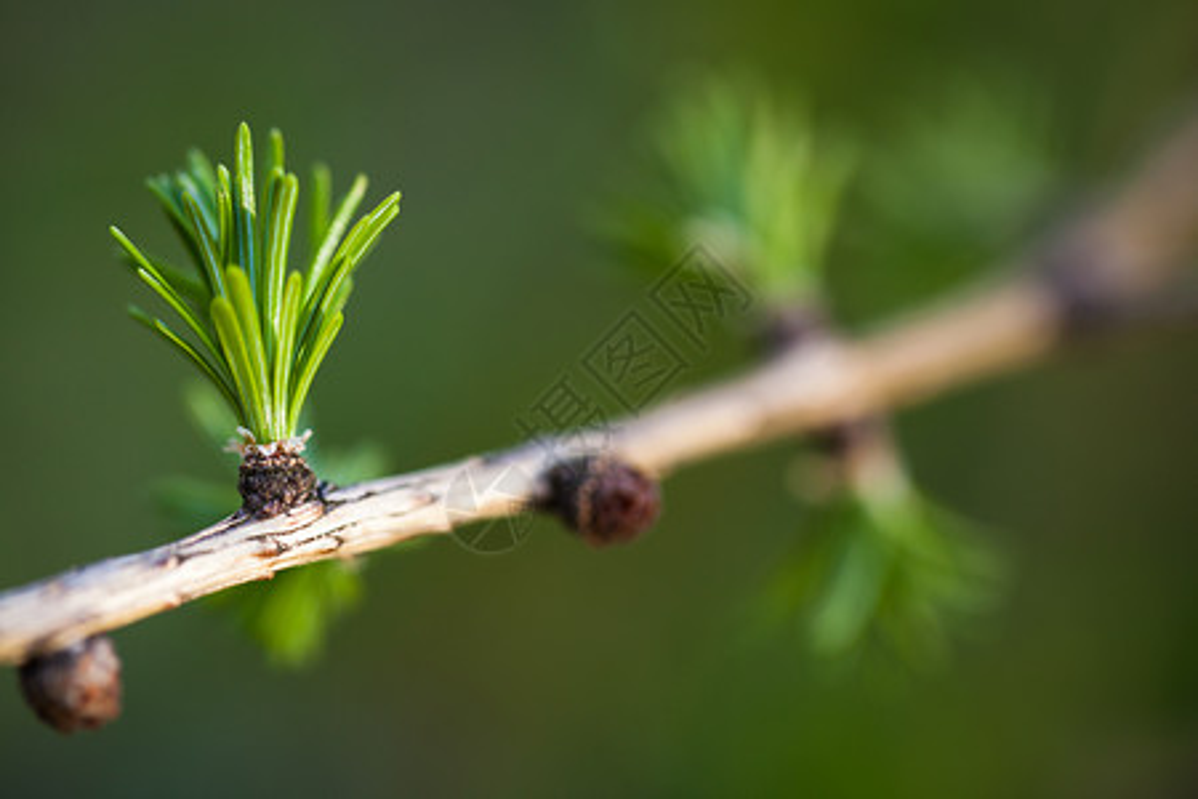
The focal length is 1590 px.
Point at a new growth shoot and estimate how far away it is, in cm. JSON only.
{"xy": [256, 280], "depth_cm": 7.2}
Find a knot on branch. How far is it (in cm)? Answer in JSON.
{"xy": [602, 499], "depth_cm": 7.7}
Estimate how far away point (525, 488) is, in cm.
7.8
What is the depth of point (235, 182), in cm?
7.0
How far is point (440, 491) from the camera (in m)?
0.073
